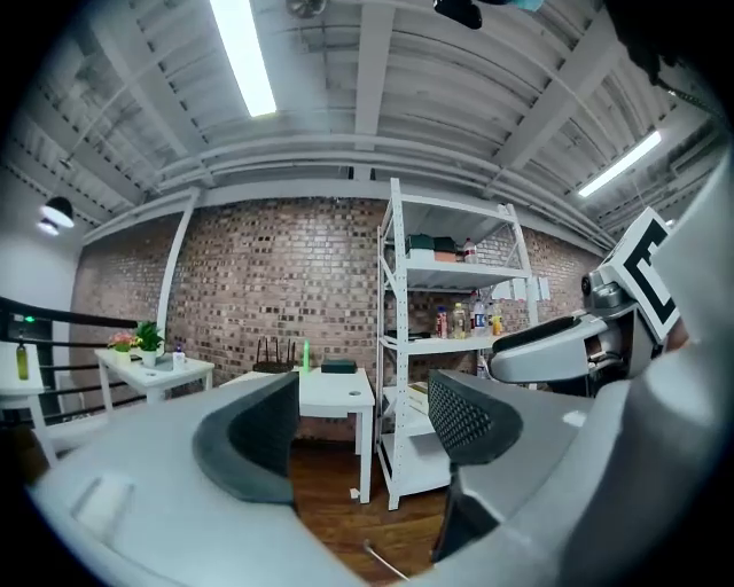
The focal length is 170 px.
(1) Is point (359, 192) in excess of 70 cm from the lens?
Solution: yes
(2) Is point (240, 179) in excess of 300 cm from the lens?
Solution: no
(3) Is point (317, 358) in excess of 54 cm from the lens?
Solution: yes
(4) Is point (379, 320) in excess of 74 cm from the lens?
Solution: yes
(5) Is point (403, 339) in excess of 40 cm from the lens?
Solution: yes
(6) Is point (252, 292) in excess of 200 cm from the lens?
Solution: no
